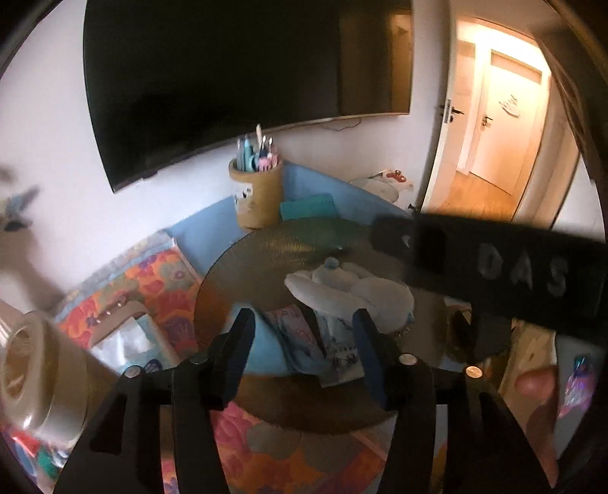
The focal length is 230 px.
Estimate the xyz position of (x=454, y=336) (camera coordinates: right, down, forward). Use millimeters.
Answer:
(209, 112, 255)

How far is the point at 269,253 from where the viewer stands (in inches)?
12.41

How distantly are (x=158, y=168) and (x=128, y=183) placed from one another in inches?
1.99

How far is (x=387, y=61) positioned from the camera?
486mm

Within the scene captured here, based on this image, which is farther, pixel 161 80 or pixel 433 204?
pixel 433 204

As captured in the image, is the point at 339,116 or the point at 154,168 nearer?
the point at 154,168

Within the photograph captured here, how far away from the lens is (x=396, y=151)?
1.03m

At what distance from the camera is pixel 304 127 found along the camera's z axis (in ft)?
1.86

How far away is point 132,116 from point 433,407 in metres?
0.38

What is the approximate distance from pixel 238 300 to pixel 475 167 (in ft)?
12.90

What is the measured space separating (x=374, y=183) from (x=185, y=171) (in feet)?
2.44

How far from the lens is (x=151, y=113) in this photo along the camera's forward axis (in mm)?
227

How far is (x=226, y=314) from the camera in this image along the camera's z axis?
24.8 cm

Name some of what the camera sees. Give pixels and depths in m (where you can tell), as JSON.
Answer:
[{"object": "light blue cloth", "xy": [265, 349]}, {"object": "basket", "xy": [236, 274], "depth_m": 0.282}, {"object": "floral mat", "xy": [151, 281], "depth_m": 0.323}]

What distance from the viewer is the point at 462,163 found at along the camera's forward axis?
2.60 metres

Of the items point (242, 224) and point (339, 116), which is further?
point (339, 116)

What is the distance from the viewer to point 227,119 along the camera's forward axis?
0.32m

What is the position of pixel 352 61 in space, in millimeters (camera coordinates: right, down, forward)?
(124, -463, 410)
